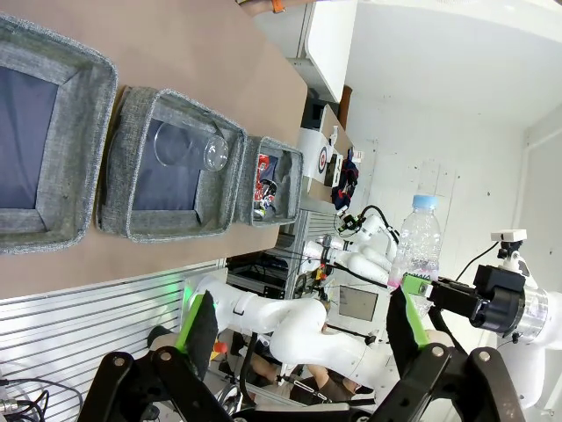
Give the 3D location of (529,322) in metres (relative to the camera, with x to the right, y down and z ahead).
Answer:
(0.335, 0.145, 0.326)

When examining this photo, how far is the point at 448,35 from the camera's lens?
1.78m

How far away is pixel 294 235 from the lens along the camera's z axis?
2093 millimetres

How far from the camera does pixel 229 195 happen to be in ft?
2.13

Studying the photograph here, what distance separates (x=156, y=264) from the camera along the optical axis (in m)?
0.58

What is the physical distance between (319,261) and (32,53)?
1978 millimetres

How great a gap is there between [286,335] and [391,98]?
3246mm

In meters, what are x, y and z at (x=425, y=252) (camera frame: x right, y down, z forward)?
(0.181, 0.047, 0.380)

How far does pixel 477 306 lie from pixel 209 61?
2.050ft

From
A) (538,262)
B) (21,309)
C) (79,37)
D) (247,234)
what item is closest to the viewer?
(79,37)

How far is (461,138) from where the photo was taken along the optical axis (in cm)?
307.3

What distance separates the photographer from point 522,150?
2.77 metres

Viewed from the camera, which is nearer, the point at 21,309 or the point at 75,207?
the point at 75,207

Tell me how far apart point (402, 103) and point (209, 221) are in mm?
3341

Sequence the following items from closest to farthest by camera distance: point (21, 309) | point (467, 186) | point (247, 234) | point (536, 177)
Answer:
point (21, 309) < point (247, 234) < point (536, 177) < point (467, 186)

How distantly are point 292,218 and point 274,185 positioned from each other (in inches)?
5.54

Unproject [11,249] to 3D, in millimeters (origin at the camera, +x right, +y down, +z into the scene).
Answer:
(-273, 33, 234)

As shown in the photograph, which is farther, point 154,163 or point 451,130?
point 451,130

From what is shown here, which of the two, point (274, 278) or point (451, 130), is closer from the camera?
point (274, 278)

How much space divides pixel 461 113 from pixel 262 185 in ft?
10.45

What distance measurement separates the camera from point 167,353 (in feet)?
0.33

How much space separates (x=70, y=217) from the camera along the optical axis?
33.4cm

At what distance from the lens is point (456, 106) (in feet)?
9.68
